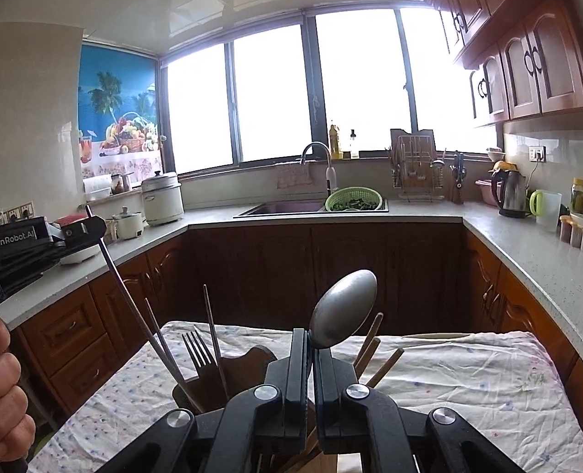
* **closest to lens, the metal spoon at (344, 309) or the grey counter at (528, 247):** The metal spoon.
* **lens-to-flowered cloth at (460, 388) distance:** 312 millimeters.
* **distance camera to the spot at pixel (186, 38):** 1843 millimeters.
